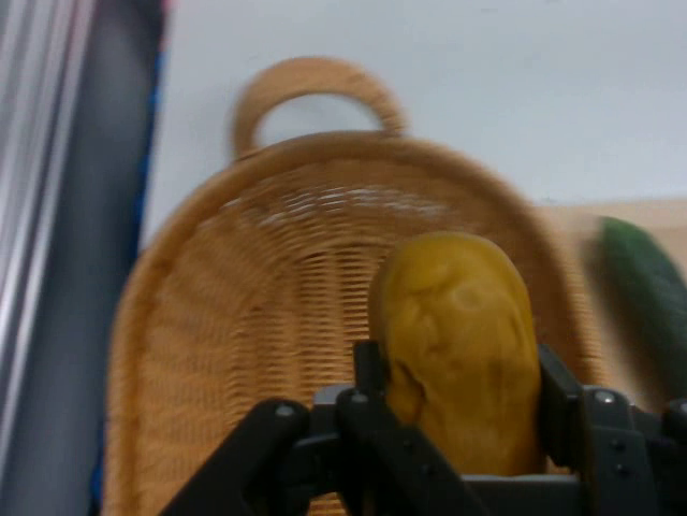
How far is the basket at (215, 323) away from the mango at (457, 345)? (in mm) 303 mm
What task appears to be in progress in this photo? Moving a yellow item over a basket
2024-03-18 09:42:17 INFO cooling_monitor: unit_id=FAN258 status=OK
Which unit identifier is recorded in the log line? The recorded unit identifier is FAN258.
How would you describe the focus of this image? The image is somewhat blurry throughout.
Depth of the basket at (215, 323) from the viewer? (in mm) 431 mm
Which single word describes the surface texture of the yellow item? Wrinkled
